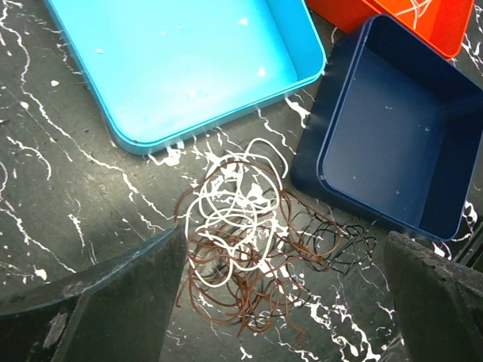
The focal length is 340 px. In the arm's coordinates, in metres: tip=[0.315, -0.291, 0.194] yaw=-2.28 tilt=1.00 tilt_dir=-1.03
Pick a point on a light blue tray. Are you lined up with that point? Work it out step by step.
Light blue tray: pixel (187, 61)
Where the gripper would land if it went straight down: (198, 220)
Offset right in the image ≈ -0.013 m
Offset up in the image ≈ 0.141 m
Image right, in the arm's axes = (cos(yaw), sin(yaw)) = (cos(-2.28), sin(-2.28)) = (-0.651, -0.759)
Image up, in the arm's axes = (-sin(yaw), cos(yaw)) = (0.759, -0.651)
Move = offset right × image right + offset up × image up = -0.013 × (-0.651, -0.759) + 0.141 × (0.759, -0.651) = (0.115, -0.082) m
Target = tip + move = (0.315, -0.291) + (0.115, -0.082) = (0.430, -0.373) m
Length of the move = √(0.115² + (-0.082)²) = 0.141 m
Lined up (within 0.02 m)? 0.141 ≥ 0.02, so no
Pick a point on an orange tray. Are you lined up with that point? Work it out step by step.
Orange tray: pixel (435, 17)
Where the gripper would land if it went straight down: (198, 220)
Offset right in the image ≈ 0.288 m
Offset up in the image ≈ 0.254 m
Image right, in the arm's axes = (cos(yaw), sin(yaw)) = (cos(-2.28), sin(-2.28)) = (-0.651, -0.759)
Image up, in the arm's axes = (-sin(yaw), cos(yaw)) = (0.759, -0.651)
Move = offset right × image right + offset up × image up = 0.288 × (-0.651, -0.759) + 0.254 × (0.759, -0.651) = (0.005, -0.384) m
Target = tip + move = (0.315, -0.291) + (0.005, -0.384) = (0.320, -0.675) m
Length of the move = √(0.005² + (-0.384)²) = 0.384 m
Lined up (within 0.02 m)? 0.384 ≥ 0.02, so no
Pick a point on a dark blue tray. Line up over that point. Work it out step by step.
Dark blue tray: pixel (390, 144)
Where the gripper would land if it went straight down: (198, 220)
Offset right in the image ≈ 0.218 m
Offset up in the image ≈ 0.087 m
Image right, in the arm's axes = (cos(yaw), sin(yaw)) = (cos(-2.28), sin(-2.28)) = (-0.651, -0.759)
Image up, in the arm's axes = (-sin(yaw), cos(yaw)) = (0.759, -0.651)
Move = offset right × image right + offset up × image up = 0.218 × (-0.651, -0.759) + 0.087 × (0.759, -0.651) = (-0.076, -0.222) m
Target = tip + move = (0.315, -0.291) + (-0.076, -0.222) = (0.239, -0.513) m
Length of the move = √((-0.076)² + (-0.222)²) = 0.235 m
Lined up already (within 0.02 m)? 0.235 ≥ 0.02, so no
